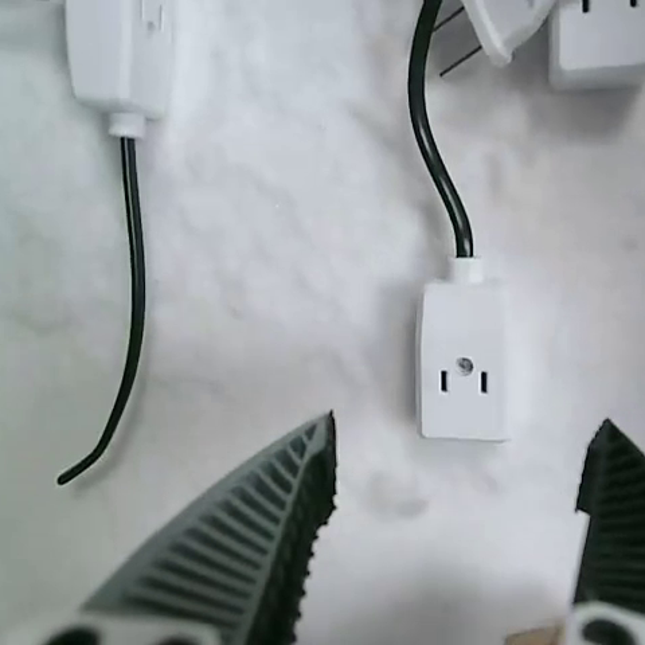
### Scanning the photo from its left edge to its right, does the centre come after or before the plug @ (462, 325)?
1: after
2: before
2

### To pass between the white connector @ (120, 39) and the plug without going around either, which side of the plug should the fingers skim past, left or right?
1: right
2: left
2

### Which of the image's two halves, left or right, should you print if you want the white connector out of the print?
1: left
2: right
2

